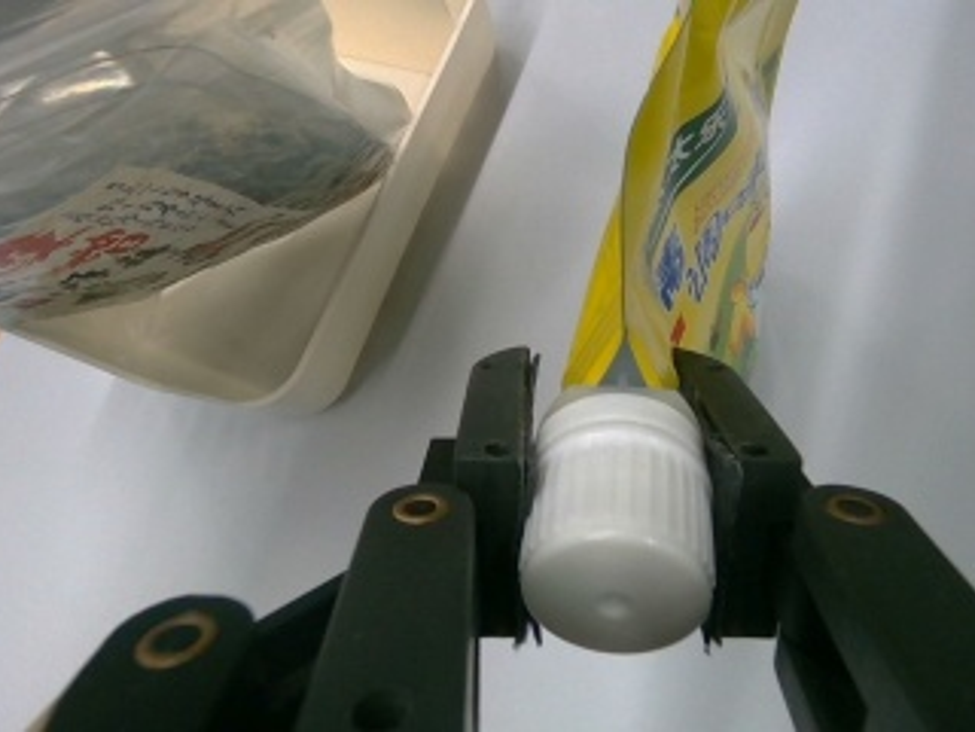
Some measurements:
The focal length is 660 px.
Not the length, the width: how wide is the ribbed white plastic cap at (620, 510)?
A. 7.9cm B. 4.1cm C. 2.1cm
C. 2.1cm
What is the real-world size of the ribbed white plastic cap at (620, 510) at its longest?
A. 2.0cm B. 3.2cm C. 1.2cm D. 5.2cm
B. 3.2cm
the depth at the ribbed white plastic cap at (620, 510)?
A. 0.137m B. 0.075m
B. 0.075m
